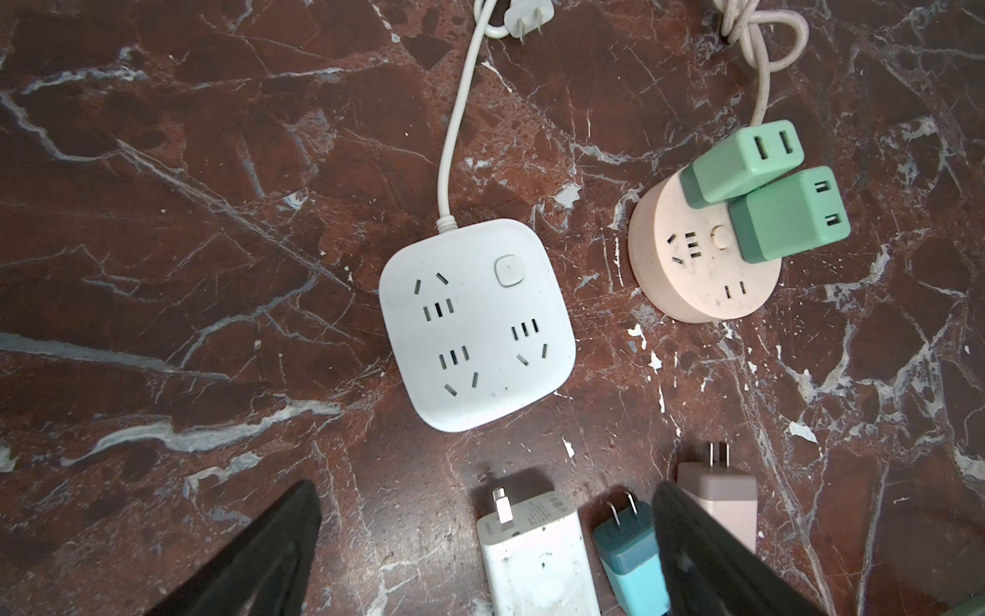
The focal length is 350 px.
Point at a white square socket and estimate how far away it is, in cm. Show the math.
Pixel: (480, 337)
Endpoints: (447, 232), (507, 413)
Apparent size = sqrt((507 - 447)^2 + (413 - 232)^2) = 191 px
Actual size ≈ 9.7 cm
Distance from the camera = focal length * actual size / apparent size = 350 * 9.7 / 191 = 17.8 cm
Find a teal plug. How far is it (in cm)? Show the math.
Pixel: (791, 216)
Endpoints: (777, 181), (800, 252)
Apparent size = sqrt((800 - 777)^2 + (252 - 181)^2) = 75 px
Actual size ≈ 4.0 cm
Distance from the camera = focal length * actual size / apparent size = 350 * 4.0 / 75 = 18.7 cm
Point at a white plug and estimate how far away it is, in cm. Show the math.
Pixel: (531, 540)
Endpoints: (485, 566), (584, 544)
Apparent size = sqrt((584 - 485)^2 + (566 - 544)^2) = 101 px
Actual size ≈ 5.4 cm
Distance from the camera = focal length * actual size / apparent size = 350 * 5.4 / 101 = 18.7 cm
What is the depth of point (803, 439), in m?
0.261
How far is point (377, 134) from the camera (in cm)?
21.8
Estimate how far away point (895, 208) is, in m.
0.309
